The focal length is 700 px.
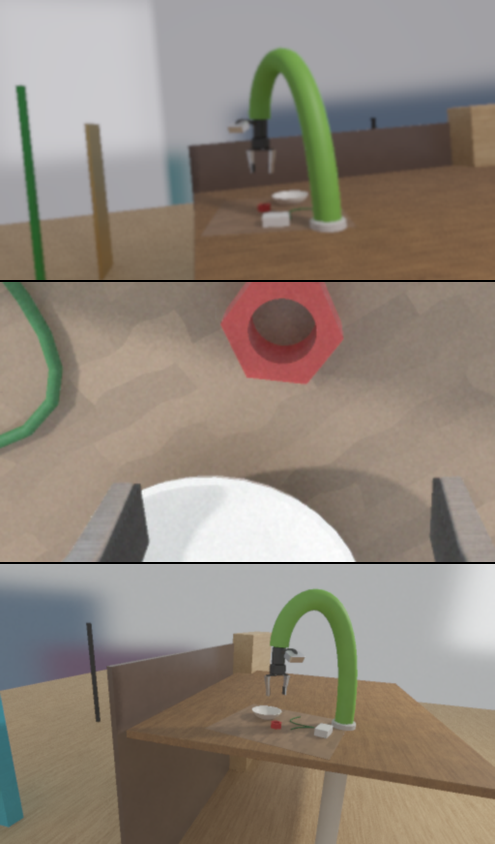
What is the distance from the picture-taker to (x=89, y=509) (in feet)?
1.031

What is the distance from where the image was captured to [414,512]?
30.2 cm

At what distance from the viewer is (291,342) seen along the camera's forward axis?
0.273m

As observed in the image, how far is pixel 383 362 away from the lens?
274 millimetres

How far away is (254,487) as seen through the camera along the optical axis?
267 mm
